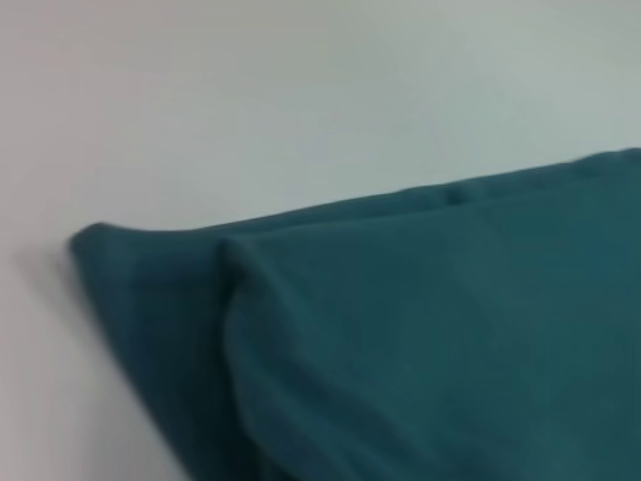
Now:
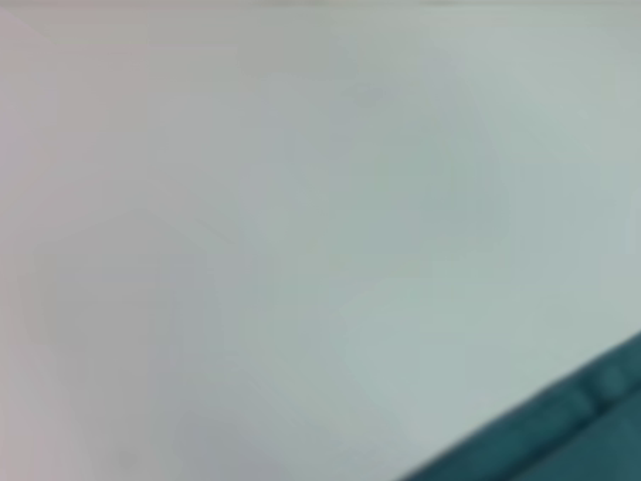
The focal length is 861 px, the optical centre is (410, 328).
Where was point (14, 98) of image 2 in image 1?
out of view
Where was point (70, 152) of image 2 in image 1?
[9, 78]
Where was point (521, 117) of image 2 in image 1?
[492, 75]
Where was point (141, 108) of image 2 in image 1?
[88, 40]
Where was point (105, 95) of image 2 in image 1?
[50, 25]
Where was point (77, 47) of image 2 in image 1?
out of view
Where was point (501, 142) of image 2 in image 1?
[472, 98]
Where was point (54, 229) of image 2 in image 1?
out of view
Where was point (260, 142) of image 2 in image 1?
[217, 81]
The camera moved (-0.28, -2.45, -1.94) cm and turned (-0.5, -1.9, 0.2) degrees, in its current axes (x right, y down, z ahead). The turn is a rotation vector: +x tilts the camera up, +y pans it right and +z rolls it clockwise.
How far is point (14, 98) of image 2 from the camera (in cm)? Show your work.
Same point in image 1: out of view, so can't triangulate
Estimated depth: about 34.9 cm
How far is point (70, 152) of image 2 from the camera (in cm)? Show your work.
Same point in image 1: (9, 78)
Lens distortion: small
Without the rotation = (9, 78) rotated by (0.5, 1.9, -0.2) degrees = (41, 75)
Disparity in y = 75 - 152 = -77 px
Pixels from centre = 75 - 328 = -253 px
Depth = (focal length * move down - pixels from centre * move ahead) / disparity = (861 * (-2.45) - (-253) * (-1.94)) / (-77) = (-2109.45 - 490.82) / (-77) = -2600.27 / (-77) = 33.8 cm
